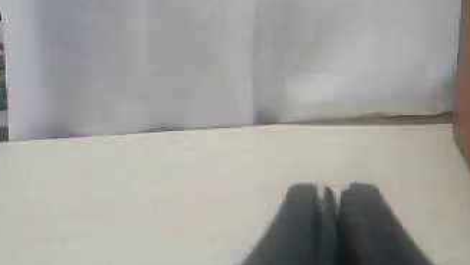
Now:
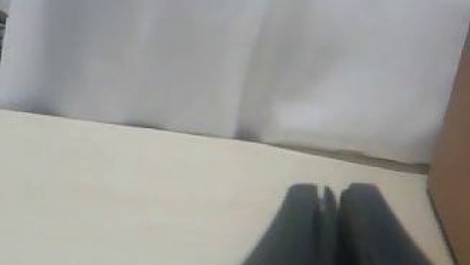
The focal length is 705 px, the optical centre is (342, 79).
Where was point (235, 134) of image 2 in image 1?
[253, 120]
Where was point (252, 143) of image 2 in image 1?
[269, 126]
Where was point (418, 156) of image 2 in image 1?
[441, 105]
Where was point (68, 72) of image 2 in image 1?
[75, 91]
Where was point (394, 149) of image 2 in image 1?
[414, 103]
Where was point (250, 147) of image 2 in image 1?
[267, 131]
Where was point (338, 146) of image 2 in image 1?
[357, 111]
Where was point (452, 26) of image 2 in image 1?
out of view
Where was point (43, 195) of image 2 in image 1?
[73, 216]
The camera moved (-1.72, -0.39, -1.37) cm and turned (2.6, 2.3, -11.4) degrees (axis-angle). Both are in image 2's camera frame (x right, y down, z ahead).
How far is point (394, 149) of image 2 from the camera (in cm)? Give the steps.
Match in image 1: (414, 103)
Lens distortion: small
Without the rotation = (414, 103) rotated by (-2.6, -2.3, 11.4) degrees = (377, 146)
Disparity in x = 377 − 394 = -17 px
Pixels from centre = 377 − 342 = 35 px
Depth = (focal length × move right − pixels from centre × move ahead) / disparity = (705 × (-1.72) − 35 × (-1.37)) / (-17) = (-1212.6 − (-47.95)) / (-17) = -1164.65 / (-17) = 68.5 cm
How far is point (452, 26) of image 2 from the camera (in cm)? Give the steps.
Match in image 1: out of view, so can't triangulate
Estimated depth ≈ 65.1 cm
